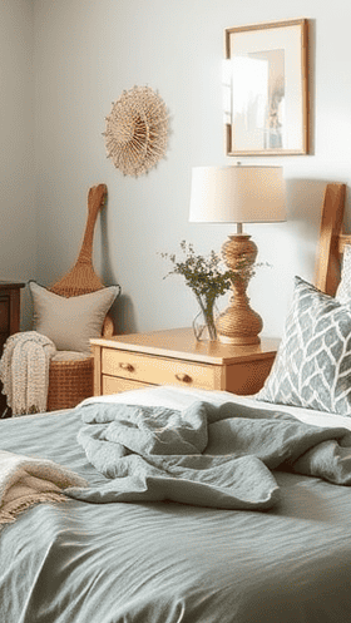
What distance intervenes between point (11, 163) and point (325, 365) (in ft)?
9.47

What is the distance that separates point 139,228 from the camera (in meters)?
5.42

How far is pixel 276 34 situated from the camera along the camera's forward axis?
4.66m

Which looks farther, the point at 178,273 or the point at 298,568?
the point at 178,273

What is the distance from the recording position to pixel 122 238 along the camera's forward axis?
5.52 metres

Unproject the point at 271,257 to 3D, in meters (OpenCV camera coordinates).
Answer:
(0.40, -0.22, 4.81)

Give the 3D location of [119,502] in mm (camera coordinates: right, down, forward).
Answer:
(-125, 425, 2646)

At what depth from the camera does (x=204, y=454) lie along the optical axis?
116 inches

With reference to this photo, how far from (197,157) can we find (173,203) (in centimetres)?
27

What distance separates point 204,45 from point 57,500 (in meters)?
2.86

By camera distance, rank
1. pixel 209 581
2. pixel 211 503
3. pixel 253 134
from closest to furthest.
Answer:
pixel 209 581, pixel 211 503, pixel 253 134

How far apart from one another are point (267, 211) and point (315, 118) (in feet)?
1.50

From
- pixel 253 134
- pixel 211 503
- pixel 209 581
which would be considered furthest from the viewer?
pixel 253 134

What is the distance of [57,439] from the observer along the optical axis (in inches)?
128

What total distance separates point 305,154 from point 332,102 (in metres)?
0.24

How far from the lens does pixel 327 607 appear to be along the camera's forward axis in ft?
7.11

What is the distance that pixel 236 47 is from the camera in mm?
4855

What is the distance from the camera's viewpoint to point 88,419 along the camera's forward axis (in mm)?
3409

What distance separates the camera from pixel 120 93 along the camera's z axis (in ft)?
17.9

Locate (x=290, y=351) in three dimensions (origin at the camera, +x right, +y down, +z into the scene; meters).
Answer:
(0.36, 0.12, 3.64)

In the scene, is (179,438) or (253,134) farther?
(253,134)

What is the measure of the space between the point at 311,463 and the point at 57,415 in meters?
1.01
